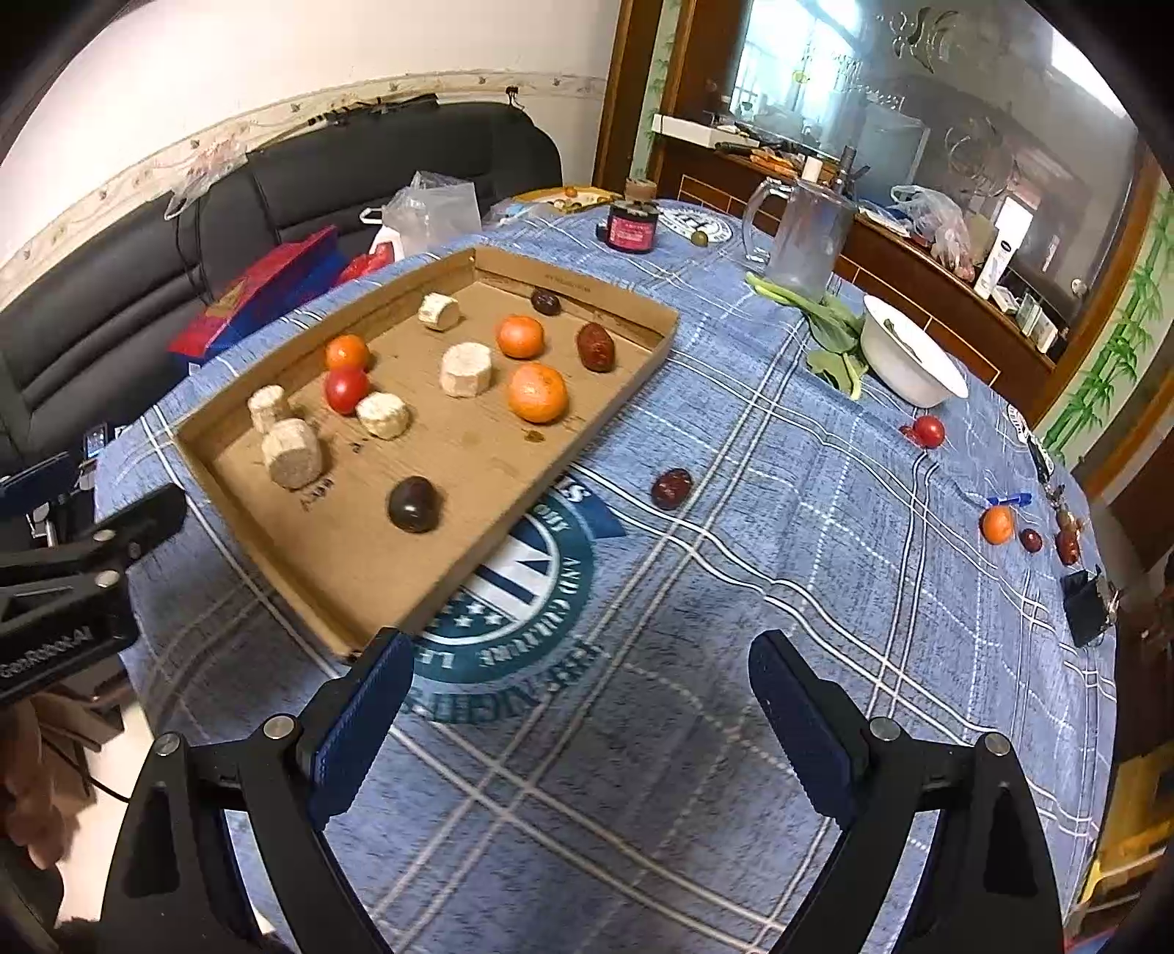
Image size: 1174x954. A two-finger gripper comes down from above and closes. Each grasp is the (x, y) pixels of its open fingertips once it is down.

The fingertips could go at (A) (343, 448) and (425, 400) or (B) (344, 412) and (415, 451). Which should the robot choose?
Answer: A

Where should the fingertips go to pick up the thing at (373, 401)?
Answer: [[346, 436], [425, 412]]

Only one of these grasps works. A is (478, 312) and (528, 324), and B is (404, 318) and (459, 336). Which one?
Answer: B

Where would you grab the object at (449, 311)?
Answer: [[399, 329], [481, 317]]

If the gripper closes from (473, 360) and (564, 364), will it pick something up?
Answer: No

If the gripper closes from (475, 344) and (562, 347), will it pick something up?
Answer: Yes

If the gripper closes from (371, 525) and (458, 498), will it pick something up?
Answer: Yes

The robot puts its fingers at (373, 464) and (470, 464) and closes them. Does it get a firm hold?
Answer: No

